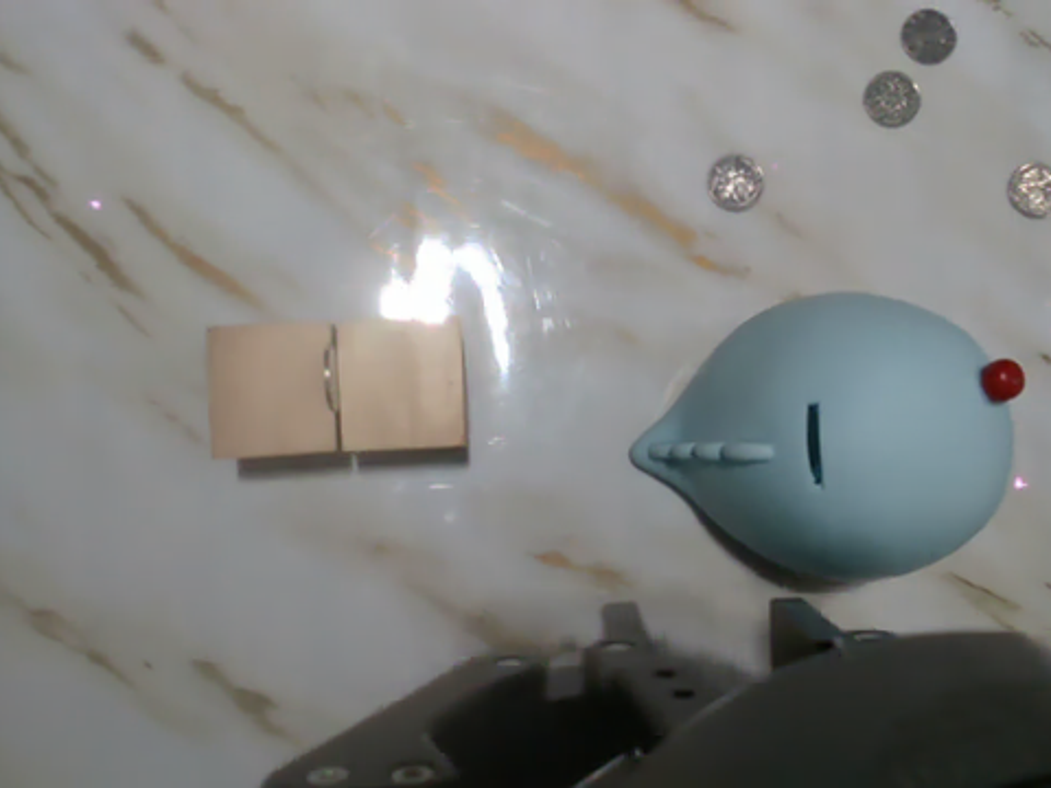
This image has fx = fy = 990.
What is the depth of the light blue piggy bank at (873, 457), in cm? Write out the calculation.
True size ≈ 11.2 cm
Edge pixels: (726, 339), (970, 535)
Apparent size = √((970 − 726)² + (535 − 339)²) = 313 px
Distance from the camera = focal length × true size ÷ apparent size = 990 × 11.2 ÷ 313 = 35.4 cm
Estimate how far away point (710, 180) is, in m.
0.436
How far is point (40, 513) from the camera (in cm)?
41.1
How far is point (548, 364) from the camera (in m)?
0.427
